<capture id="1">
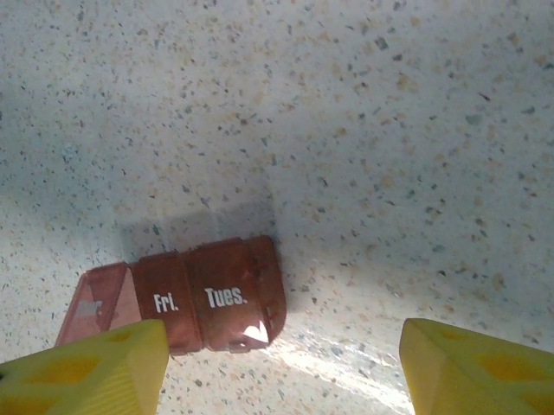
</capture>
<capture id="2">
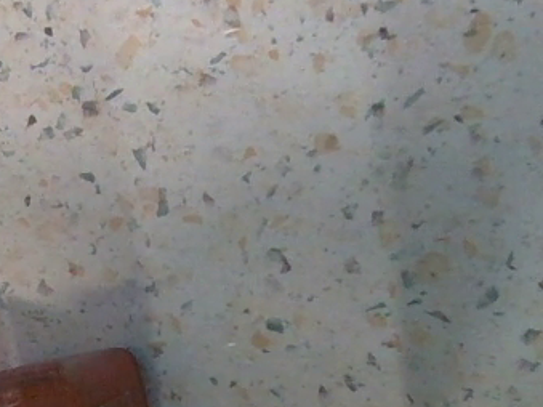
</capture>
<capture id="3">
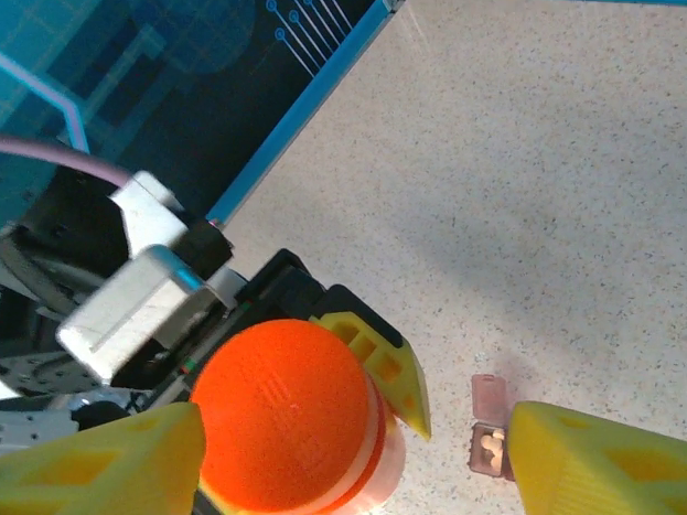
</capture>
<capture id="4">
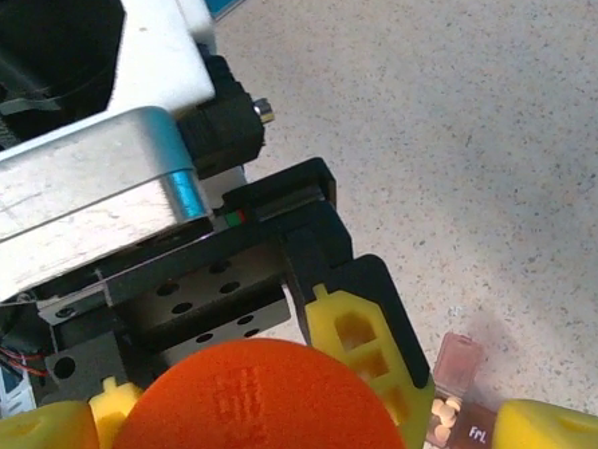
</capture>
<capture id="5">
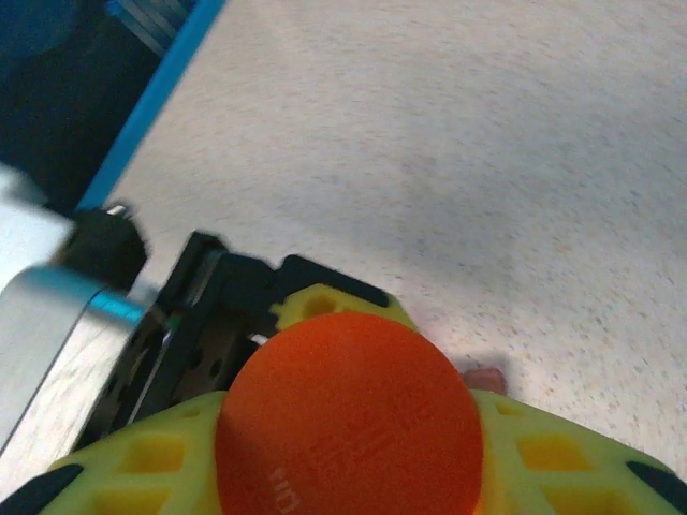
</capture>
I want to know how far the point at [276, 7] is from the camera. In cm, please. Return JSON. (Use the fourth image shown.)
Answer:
{"result_cm": 62.5}
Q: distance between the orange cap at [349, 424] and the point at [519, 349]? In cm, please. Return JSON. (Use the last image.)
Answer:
{"result_cm": 29.1}
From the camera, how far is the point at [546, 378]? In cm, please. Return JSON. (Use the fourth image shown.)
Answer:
{"result_cm": 37.3}
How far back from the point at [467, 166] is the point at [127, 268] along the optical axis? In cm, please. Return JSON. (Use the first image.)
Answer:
{"result_cm": 3.0}
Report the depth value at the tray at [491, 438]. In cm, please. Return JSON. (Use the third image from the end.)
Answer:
{"result_cm": 35.0}
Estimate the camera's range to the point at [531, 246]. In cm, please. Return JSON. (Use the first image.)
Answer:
{"result_cm": 10.3}
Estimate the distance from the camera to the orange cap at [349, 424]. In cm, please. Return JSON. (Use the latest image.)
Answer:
{"result_cm": 6.8}
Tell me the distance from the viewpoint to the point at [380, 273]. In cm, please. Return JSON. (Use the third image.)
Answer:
{"result_cm": 50.1}
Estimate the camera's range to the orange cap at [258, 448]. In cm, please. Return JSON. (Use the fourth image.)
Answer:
{"result_cm": 8.0}
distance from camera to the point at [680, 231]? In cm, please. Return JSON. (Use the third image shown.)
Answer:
{"result_cm": 35.6}
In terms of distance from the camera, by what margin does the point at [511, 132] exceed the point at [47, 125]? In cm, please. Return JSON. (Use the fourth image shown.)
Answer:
{"result_cm": 28.8}
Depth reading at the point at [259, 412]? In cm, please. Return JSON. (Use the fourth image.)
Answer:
{"result_cm": 8.2}
